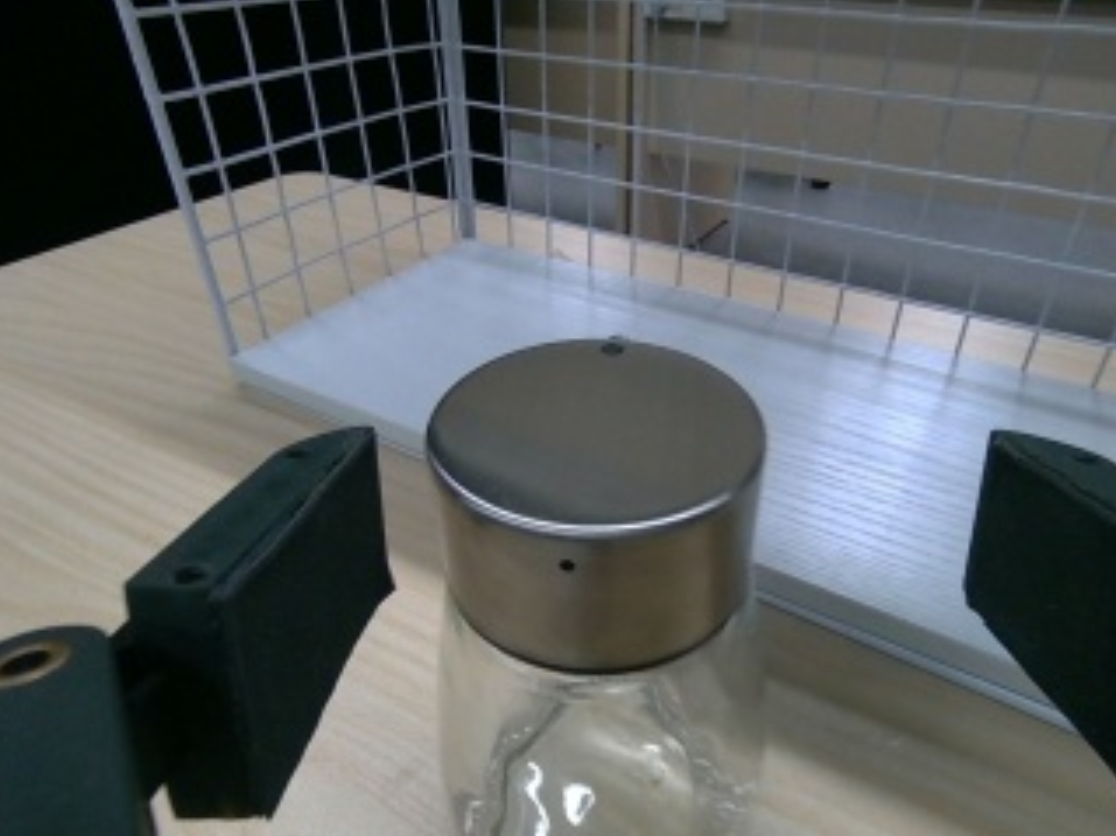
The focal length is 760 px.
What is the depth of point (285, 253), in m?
0.439
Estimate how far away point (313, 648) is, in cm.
7.8
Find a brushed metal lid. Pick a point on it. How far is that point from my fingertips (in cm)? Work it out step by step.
Where the fingertips would meet: pixel (663, 474), depth: about 11.2 cm
Brushed metal lid: pixel (596, 438), depth: about 11.0 cm
Forward = object depth - fingertip depth = 11.0 - 11.2 = -0.2 cm
Right of the fingertips: about -1.0 cm
Down from the fingertips: about -0.5 cm
Straight-line distance = sqrt(forward^2 + right^2 + down^2) = sqrt((-0.2)^2 + (-1.0)^2 + (-0.5)^2) = 1.1 cm
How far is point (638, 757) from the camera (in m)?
0.118
